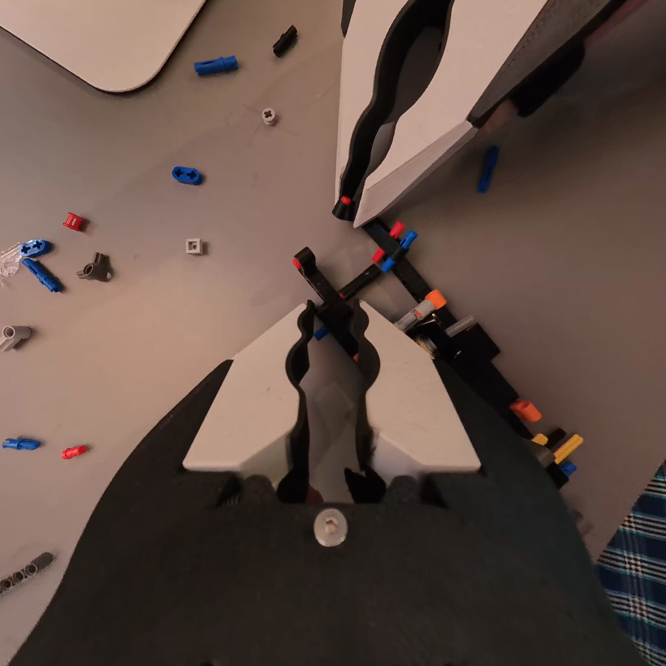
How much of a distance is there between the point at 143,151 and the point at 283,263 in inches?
4.11

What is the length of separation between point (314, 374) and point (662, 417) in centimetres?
18.9

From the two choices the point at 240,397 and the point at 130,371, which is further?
the point at 130,371

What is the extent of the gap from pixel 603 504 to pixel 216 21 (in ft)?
1.134

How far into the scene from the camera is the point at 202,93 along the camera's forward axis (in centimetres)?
16.1

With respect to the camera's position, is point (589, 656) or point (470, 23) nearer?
point (589, 656)

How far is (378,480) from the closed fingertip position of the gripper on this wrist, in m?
0.100

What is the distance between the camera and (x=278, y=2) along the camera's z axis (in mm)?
160

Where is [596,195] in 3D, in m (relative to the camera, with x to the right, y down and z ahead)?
(0.145, -0.076, 0.154)

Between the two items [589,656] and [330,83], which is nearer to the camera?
[589,656]

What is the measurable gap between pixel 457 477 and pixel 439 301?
3.75 inches

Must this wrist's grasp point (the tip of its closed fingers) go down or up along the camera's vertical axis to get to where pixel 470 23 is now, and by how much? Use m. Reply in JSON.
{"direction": "up", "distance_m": 0.079}

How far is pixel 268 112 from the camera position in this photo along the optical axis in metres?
0.157

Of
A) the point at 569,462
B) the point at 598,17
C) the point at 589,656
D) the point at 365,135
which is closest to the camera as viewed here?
the point at 589,656

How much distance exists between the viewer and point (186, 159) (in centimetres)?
16.1

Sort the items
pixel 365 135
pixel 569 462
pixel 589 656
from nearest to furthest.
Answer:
1. pixel 589 656
2. pixel 365 135
3. pixel 569 462

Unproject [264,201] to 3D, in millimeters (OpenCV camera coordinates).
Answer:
(-39, -75, 159)

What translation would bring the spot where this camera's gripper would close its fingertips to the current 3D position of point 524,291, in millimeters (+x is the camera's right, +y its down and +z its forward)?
(106, -7, 3)

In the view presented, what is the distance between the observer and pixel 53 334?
0.529ft

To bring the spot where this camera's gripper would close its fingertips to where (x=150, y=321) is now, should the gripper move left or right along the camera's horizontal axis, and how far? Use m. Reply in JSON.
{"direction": "left", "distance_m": 0.104}

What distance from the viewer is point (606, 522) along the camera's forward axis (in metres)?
0.150

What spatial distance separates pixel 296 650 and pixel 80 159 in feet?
0.778

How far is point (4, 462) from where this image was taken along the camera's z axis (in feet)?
0.526

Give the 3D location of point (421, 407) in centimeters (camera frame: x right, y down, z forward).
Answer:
(2.4, 2.0, 7.7)

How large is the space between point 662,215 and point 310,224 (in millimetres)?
192

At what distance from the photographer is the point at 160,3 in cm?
15.9

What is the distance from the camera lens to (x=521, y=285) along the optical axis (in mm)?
154
